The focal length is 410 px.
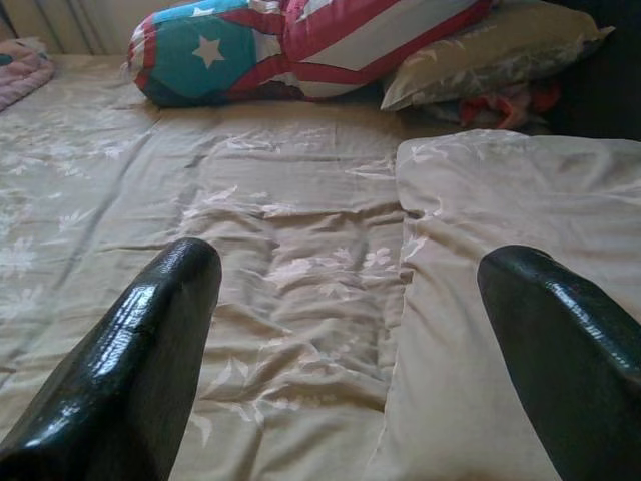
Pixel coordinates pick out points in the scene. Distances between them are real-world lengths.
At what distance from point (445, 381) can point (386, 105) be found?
0.629 m

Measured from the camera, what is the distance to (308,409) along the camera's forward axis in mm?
414

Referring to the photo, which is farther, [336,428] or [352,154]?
[352,154]

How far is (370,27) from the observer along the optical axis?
800 mm

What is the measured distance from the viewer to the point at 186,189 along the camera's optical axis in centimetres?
73.1

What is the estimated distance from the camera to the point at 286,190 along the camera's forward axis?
73.2 centimetres

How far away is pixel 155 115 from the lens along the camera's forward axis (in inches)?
37.84

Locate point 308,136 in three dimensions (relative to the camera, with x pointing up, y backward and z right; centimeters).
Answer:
(22.8, -87.9, -2.1)

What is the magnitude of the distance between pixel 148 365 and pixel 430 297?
15.08 inches

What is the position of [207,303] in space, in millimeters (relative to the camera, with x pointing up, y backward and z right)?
(-15, -94, -26)

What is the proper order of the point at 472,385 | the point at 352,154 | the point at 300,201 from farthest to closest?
the point at 352,154
the point at 300,201
the point at 472,385

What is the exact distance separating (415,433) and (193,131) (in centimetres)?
78.9

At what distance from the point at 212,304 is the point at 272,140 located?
80.3 centimetres

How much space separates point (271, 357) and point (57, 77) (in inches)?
44.45

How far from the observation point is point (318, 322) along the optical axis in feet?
1.661

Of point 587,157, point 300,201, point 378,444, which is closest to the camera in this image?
point 378,444

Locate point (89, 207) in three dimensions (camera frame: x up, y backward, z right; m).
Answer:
(0.056, -0.686, -0.394)

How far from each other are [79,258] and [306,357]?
38.3 centimetres

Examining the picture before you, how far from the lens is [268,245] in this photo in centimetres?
62.3

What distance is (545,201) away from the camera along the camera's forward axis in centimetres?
51.6

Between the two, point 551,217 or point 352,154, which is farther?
point 352,154

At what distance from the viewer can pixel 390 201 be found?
70.1 centimetres

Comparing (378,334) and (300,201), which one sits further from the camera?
(300,201)
